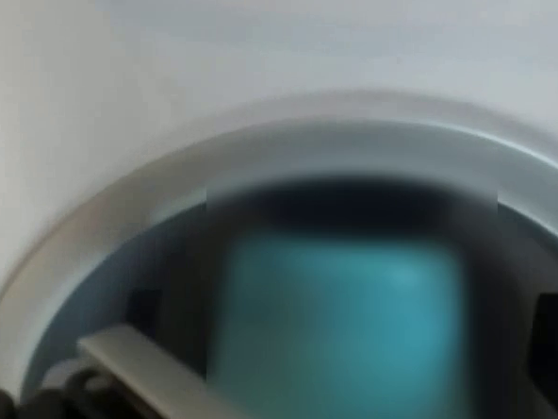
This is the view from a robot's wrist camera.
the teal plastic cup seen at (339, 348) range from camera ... 14.5cm.
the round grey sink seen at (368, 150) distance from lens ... 12.7cm.
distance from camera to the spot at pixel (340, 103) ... 12.3cm.
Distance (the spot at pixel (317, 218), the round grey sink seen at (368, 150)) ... 1.7cm.
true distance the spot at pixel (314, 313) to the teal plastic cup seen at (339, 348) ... 1.0cm.
